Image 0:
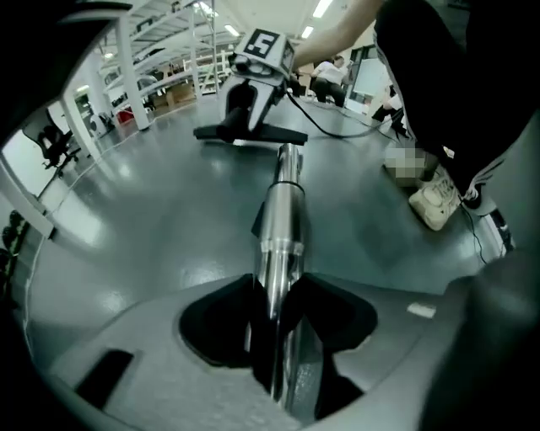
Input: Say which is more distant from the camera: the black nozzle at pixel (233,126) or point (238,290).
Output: the black nozzle at pixel (233,126)
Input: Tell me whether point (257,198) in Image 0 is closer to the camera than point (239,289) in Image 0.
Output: nope
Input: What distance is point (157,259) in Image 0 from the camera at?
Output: approximately 5.4 inches
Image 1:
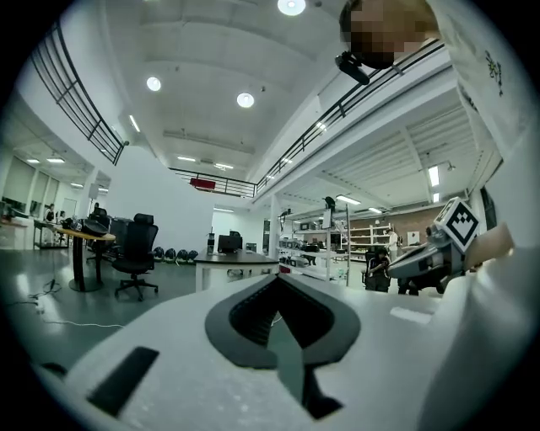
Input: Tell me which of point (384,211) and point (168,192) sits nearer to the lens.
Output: point (168,192)
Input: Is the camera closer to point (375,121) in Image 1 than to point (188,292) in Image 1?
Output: yep
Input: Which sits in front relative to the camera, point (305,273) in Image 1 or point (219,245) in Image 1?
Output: point (219,245) in Image 1
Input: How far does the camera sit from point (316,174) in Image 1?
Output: approximately 99.6 inches
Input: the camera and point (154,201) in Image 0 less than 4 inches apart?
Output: nope
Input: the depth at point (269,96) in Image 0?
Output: approximately 7.0 inches
